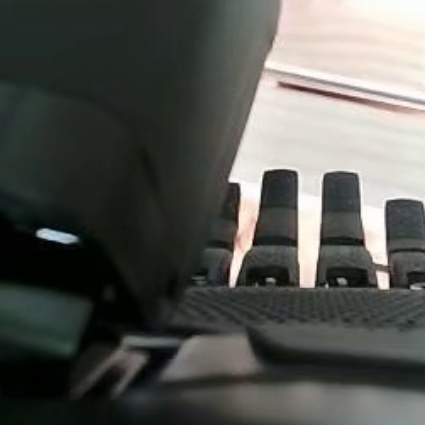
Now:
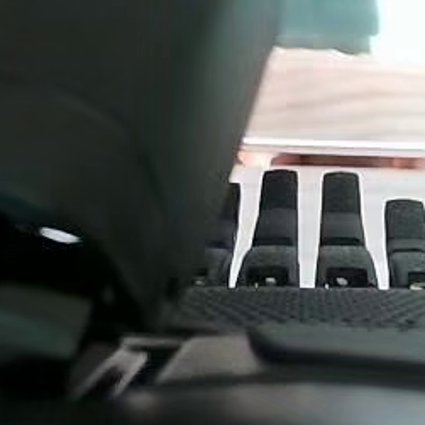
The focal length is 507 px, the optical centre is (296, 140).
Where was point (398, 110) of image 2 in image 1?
[386, 55]
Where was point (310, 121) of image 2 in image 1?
[306, 49]
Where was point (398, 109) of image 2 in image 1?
[386, 53]
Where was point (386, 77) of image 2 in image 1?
[380, 24]
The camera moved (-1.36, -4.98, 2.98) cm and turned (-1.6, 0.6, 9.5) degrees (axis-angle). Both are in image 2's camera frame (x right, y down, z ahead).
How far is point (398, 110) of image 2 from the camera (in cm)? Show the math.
Same point in image 1: (386, 55)
Lens distortion: small
Without the rotation = (386, 55) rotated by (1.6, -0.6, -9.5) degrees = (365, 27)
Parallax in y = 27 − 110 = -83 px
Pixels from centre = 27 − 140 = -113 px
Depth = (focal length × move down − pixels from centre × move ahead) ÷ parallax = (507 × (-4.98) − (-113) × 2.98) ÷ (-83) = (-2524.86 − (-336.74)) ÷ (-83) = -2188.12 ÷ (-83) = 26.4 cm
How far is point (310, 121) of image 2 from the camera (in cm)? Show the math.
Same point in image 1: (306, 49)
Lens distortion: small
Without the rotation = (306, 49) rotated by (1.6, -0.6, -9.5) degrees = (284, 34)
Parallax in y = 34 − 121 = -87 px
Pixels from centre = 34 − 140 = -106 px
Depth = (focal length × move down − pixels from centre × move ahead) ÷ parallax = (507 × (-4.98) − (-106) × 2.98) ÷ (-87) = (-2524.86 − (-315.88)) ÷ (-87) = -2208.98 ÷ (-87) = 25.4 cm
